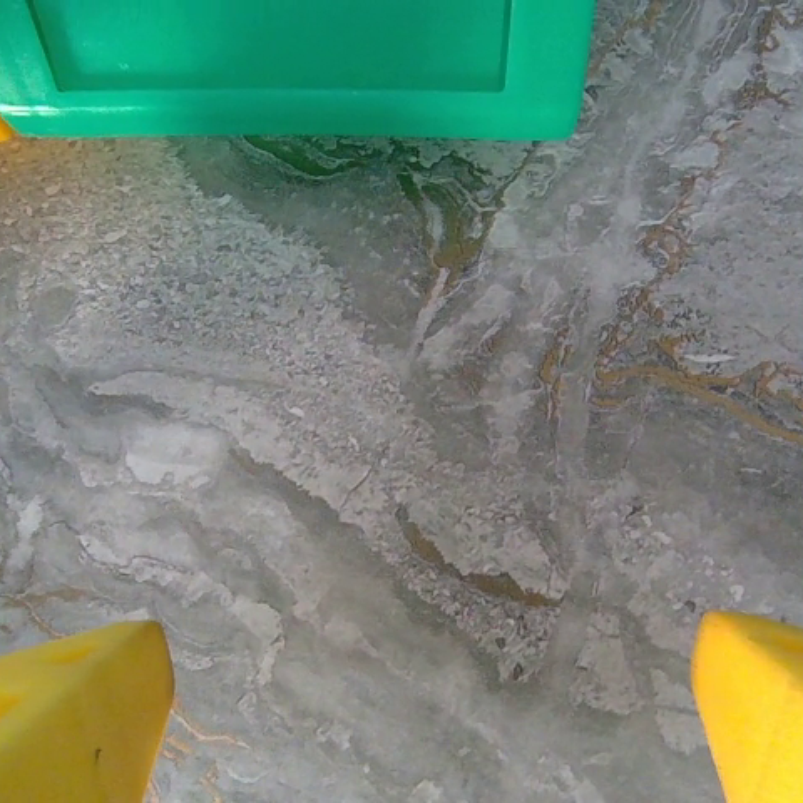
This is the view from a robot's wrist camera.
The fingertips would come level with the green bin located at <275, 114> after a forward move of 7.7 centimeters.
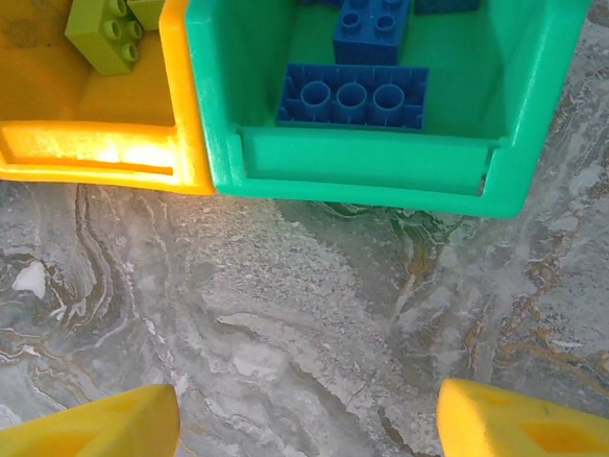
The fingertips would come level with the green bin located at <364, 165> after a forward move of 8.2 centimeters.
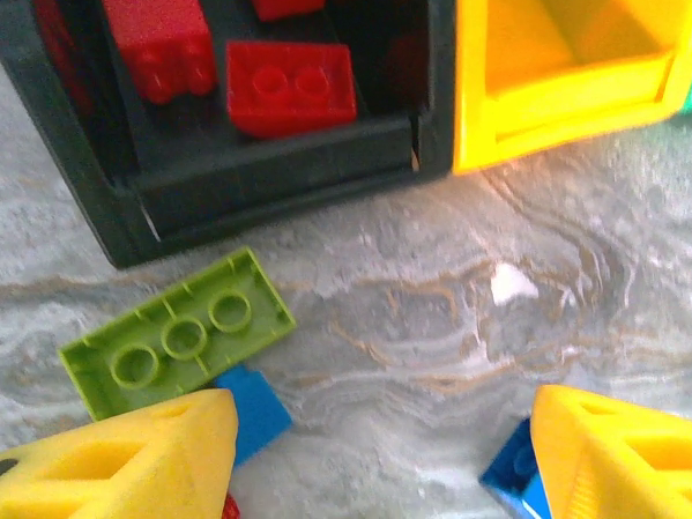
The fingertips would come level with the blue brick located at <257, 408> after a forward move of 2.8 centimeters.
